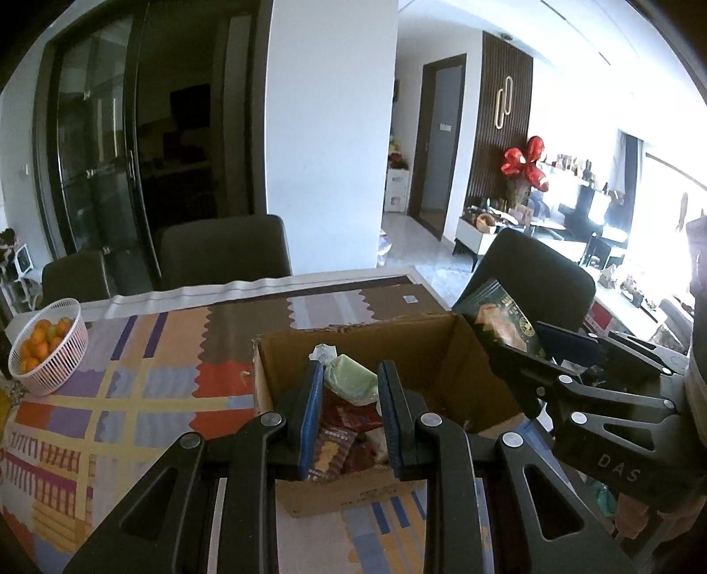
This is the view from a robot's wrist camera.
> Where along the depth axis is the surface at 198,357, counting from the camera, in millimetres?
401 mm
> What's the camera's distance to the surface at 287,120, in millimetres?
999 mm
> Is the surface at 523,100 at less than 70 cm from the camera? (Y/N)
N
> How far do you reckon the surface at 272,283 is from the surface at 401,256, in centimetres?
196.5 cm
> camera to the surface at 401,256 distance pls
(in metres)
2.423 m
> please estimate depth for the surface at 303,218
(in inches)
51.2 in
